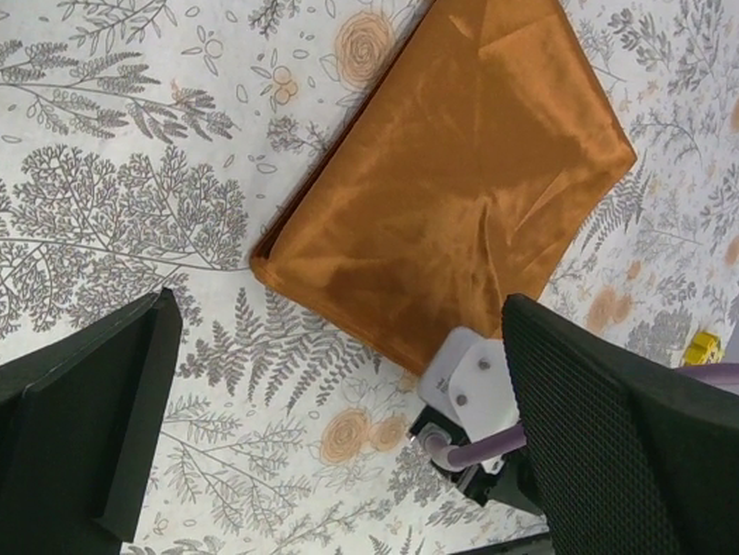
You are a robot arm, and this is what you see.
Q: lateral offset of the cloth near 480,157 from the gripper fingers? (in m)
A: That's 0.087 m to the right.
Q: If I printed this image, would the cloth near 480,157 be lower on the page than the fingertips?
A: No.
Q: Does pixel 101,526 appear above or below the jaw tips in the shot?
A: Pixel 101,526 appears below the jaw tips in the shot.
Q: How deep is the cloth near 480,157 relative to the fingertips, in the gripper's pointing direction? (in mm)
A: 194 mm more.
